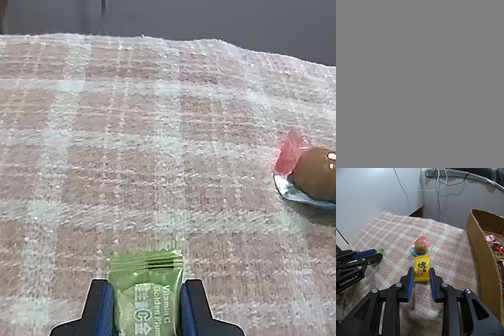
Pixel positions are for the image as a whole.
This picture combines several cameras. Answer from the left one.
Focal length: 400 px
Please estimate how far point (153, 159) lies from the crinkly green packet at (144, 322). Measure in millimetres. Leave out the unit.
73
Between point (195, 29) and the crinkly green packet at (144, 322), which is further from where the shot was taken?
point (195, 29)
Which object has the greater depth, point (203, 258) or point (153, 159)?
point (153, 159)
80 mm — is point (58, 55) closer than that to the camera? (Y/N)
N.
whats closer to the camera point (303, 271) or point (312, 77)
point (303, 271)
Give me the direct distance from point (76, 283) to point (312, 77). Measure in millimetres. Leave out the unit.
187
